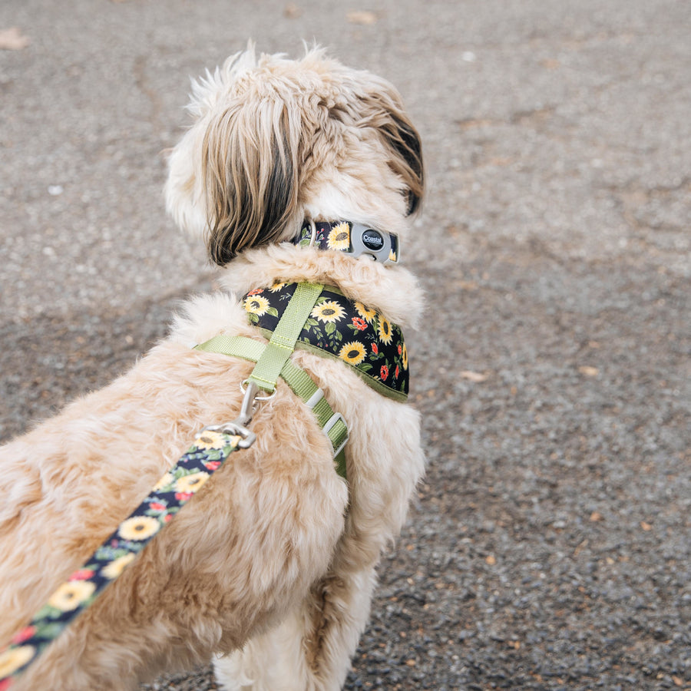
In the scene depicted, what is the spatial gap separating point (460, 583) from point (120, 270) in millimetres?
2681

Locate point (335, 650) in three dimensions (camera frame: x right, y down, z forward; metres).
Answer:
(-0.03, 0.98, 2.00)

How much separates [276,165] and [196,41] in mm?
5174

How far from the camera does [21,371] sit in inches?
126

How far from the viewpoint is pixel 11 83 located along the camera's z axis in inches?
212

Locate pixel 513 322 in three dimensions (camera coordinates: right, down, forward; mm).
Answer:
(993, -134, 3699)

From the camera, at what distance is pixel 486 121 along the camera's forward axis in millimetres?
5309

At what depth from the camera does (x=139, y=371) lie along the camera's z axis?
1634mm

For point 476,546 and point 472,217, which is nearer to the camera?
point 476,546

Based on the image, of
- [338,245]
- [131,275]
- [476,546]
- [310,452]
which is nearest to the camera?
[310,452]

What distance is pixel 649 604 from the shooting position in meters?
2.45

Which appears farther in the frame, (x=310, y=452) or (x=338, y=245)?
(x=338, y=245)

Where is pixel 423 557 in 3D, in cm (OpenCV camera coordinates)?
(33, 89, 261)

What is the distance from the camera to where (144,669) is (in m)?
1.35

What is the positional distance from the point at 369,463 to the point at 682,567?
166 cm

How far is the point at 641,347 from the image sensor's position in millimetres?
3576

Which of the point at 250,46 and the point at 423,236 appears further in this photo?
the point at 423,236

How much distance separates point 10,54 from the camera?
5.75 meters

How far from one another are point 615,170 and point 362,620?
4.10 metres

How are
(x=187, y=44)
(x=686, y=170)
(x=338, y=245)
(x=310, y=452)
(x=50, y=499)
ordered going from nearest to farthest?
(x=50, y=499) → (x=310, y=452) → (x=338, y=245) → (x=686, y=170) → (x=187, y=44)

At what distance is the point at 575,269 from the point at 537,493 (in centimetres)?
177

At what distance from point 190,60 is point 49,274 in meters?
3.07

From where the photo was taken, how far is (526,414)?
3.20 m
